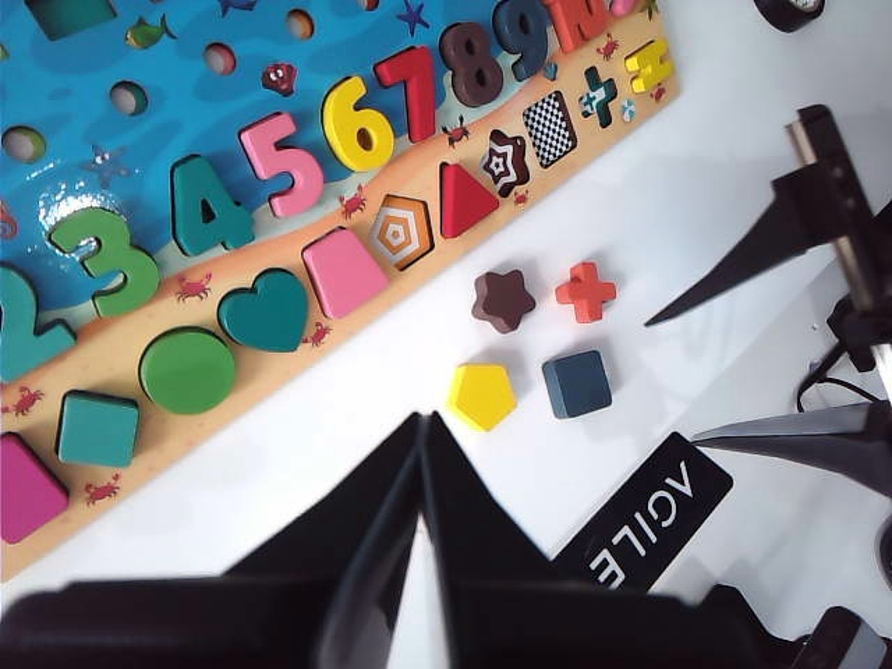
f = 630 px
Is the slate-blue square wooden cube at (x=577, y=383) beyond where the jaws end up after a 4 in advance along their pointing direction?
yes
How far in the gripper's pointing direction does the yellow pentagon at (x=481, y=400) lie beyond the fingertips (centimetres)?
I'd say 15.6 cm.
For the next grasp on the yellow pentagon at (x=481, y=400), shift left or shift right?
I'd say right.
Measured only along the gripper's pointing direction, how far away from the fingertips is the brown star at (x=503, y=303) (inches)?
Something like 7.6 in.
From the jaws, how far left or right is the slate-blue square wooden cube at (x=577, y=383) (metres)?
Approximately 0.064 m right.
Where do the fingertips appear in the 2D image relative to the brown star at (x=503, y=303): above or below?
The fingertips appear below the brown star at (x=503, y=303) in the 2D image.
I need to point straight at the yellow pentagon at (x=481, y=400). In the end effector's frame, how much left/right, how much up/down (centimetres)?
The gripper should go 1.1 cm right and 9.1 cm down.
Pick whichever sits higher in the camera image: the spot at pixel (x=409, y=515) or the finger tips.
In the camera image, the finger tips appear higher than the spot at pixel (x=409, y=515).
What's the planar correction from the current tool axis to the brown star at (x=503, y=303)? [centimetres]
To line the gripper up with the brown star at (x=503, y=303) in its own frame, it should move 2.2 cm right and 5.4 cm down.
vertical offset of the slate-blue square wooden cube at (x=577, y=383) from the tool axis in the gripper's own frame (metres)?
It's 0.097 m down in the gripper's frame.
